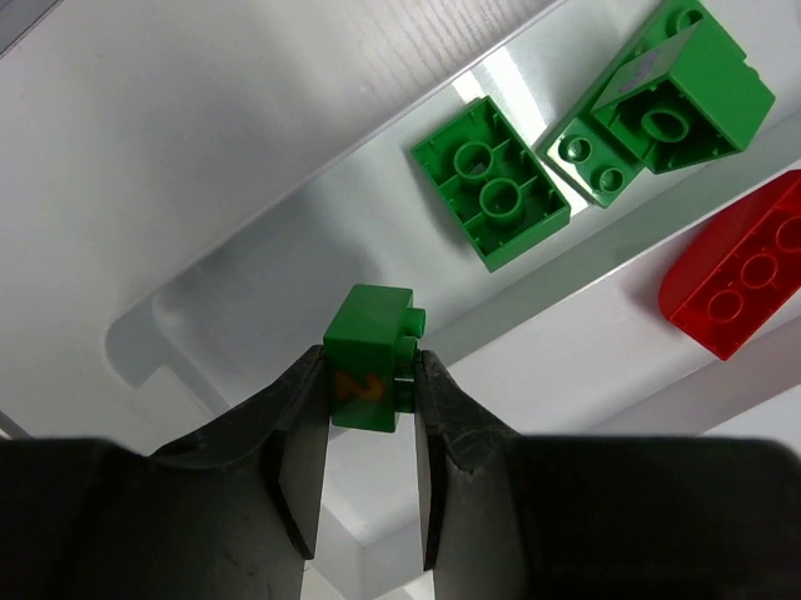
Input: Was the camera aimed too far right to have the red lego located at (739, 271) centred?
Output: no
Input: Suppose a straight sweep across the picture passes the green brick located at (491, 181) and then the red lego located at (739, 271). Does it end on the right or left side?
Output: right
